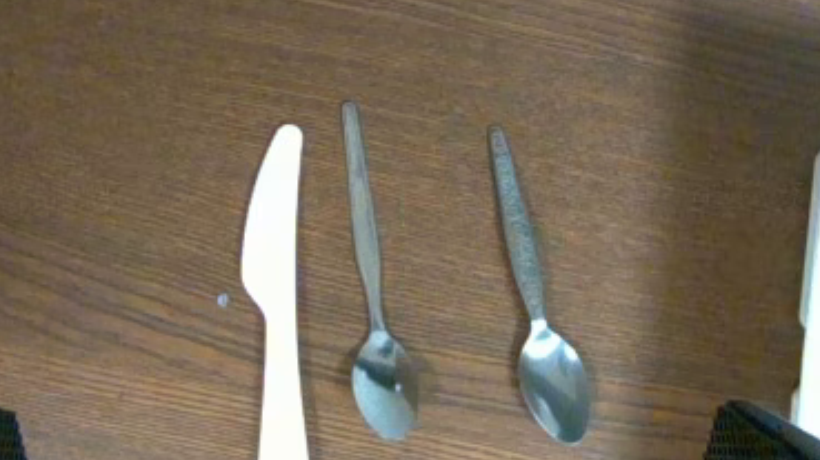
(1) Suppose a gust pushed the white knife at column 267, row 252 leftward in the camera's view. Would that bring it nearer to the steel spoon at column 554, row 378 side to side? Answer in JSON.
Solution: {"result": "no"}
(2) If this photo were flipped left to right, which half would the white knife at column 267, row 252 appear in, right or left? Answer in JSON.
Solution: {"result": "right"}
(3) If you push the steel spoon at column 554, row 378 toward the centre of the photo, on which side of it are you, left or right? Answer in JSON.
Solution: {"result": "right"}
